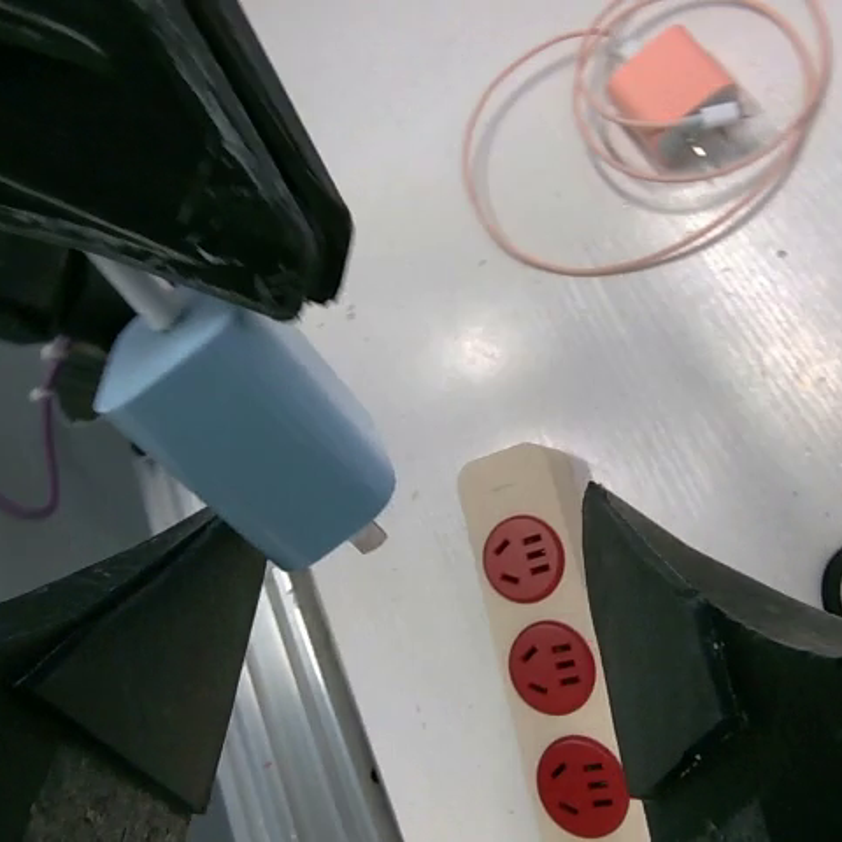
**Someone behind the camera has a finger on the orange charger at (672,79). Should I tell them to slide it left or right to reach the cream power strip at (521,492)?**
left

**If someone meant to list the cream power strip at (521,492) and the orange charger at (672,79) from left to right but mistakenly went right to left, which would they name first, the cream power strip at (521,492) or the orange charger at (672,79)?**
the orange charger

